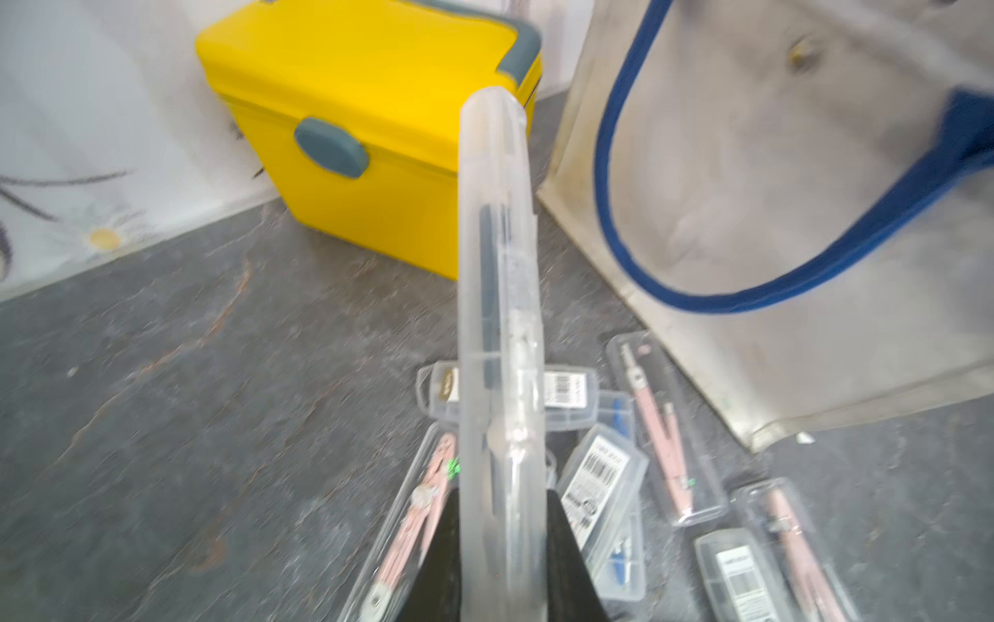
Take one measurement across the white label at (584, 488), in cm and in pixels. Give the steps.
True size ≈ 2.3 cm
Opposite edges: (571, 481), (606, 501)
Size in pixels = √((606 - 571)² + (501 - 481)²) = 40 px
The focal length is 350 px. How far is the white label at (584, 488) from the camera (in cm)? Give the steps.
Distance = focal length × true size / size in pixels = 350 × 2.3 / 40 = 20.1 cm
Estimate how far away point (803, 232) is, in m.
0.179
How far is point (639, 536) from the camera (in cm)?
22.4
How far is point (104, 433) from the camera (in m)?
0.242
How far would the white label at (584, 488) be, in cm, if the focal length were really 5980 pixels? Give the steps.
Distance = focal length × true size / size in pixels = 5980 × 2.3 / 40 = 343.8 cm
